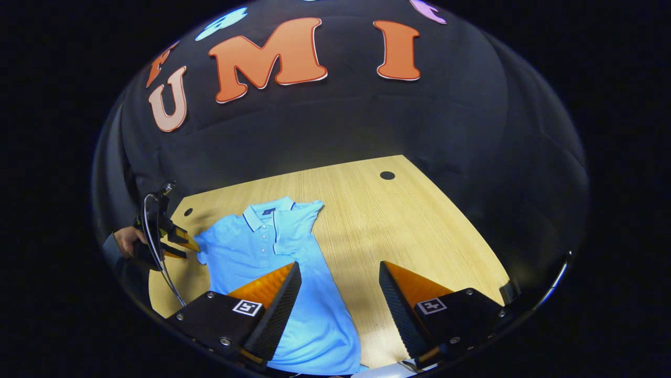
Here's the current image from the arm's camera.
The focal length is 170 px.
**Question:** What distance separates pixel column 359, row 287 from the camera (metres)? Leave out the unit.
**Answer:** 0.259

**Question:** I'm wondering how far pixel column 294, row 79 is from pixel column 367, row 101. In metres, please. Leave out the unit.
**Answer:** 0.237

**Question:** is the camera less than 0.52 m away from pixel column 280, row 259
Answer yes or no.
**Answer:** yes

**Question:** How far does the camera sit from pixel column 327, row 185 (metres)? Leave out the unit.
**Answer:** 0.543

**Question:** Looking at this photo, what's the depth of pixel column 266, row 134 (metres)? Leave out the unit.
**Answer:** 0.487

